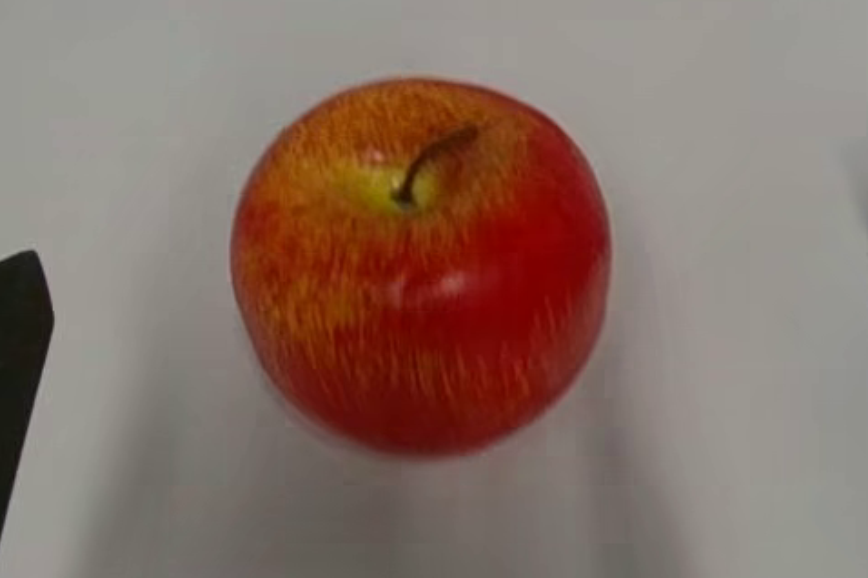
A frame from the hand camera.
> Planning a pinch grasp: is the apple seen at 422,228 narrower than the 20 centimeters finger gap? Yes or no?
Yes.
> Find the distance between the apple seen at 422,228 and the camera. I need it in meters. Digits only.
0.227
